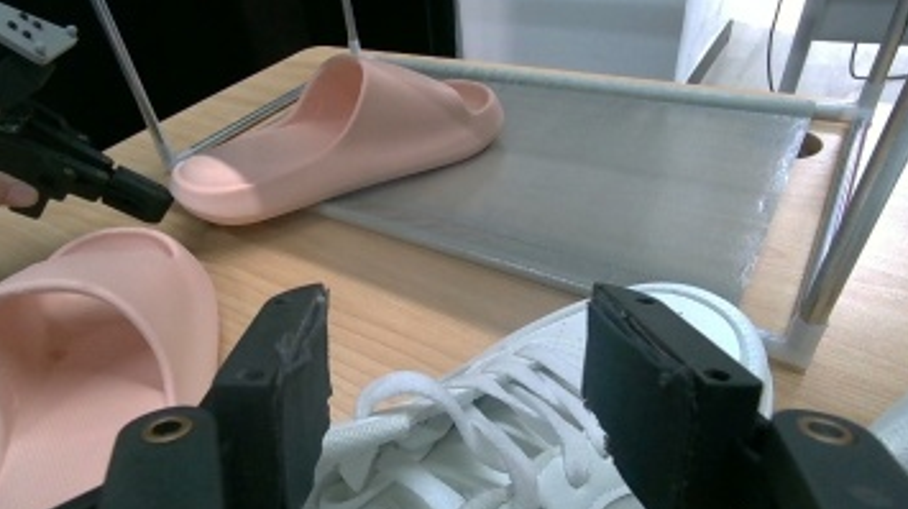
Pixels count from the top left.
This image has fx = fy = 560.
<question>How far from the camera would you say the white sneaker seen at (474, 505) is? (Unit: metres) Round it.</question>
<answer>Somewhere near 0.12 meters.</answer>
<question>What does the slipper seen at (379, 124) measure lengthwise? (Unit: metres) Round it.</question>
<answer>That's around 0.24 meters.</answer>
